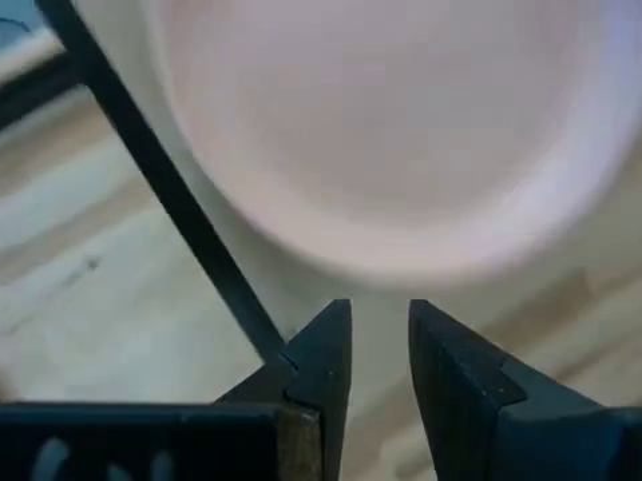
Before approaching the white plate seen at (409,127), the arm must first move two centimetres right and four centimetres up.
